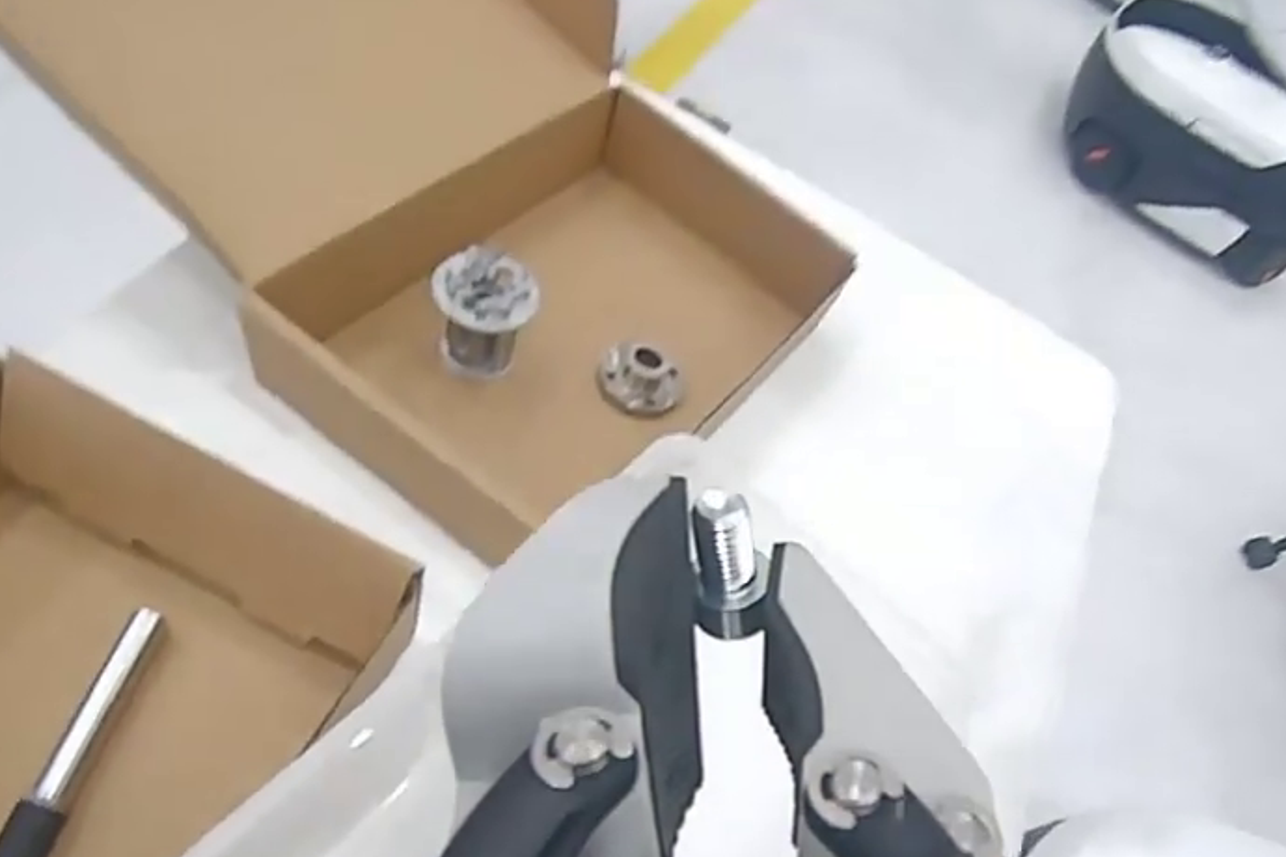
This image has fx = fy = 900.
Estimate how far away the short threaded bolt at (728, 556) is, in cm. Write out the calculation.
True span ≈ 2.2 cm
Edges: (724, 493), (734, 640)
Span in the image = √((734 − 724)² + (640 − 493)²) = 147 px
Distance from the camera = focal length × true span / span in the image = 900 × 2.2 / 147 = 13.5 cm
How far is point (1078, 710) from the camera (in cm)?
143.7
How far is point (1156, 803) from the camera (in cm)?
139.0
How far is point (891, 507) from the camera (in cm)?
60.2
